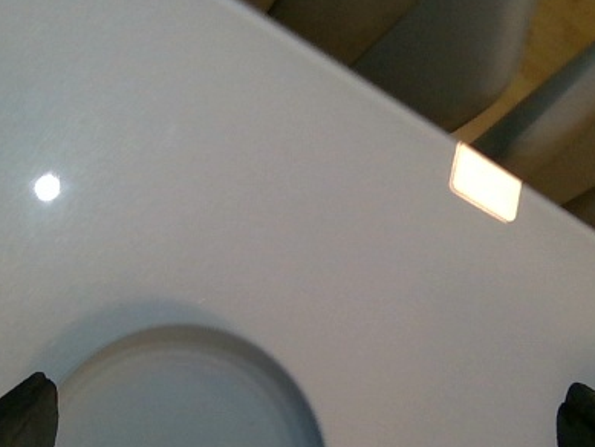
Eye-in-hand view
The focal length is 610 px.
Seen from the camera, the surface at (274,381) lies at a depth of 41.4 cm.
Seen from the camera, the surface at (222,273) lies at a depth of 42.9 cm.
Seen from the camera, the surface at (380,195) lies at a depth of 53.5 cm.
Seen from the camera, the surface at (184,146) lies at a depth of 45.3 cm.
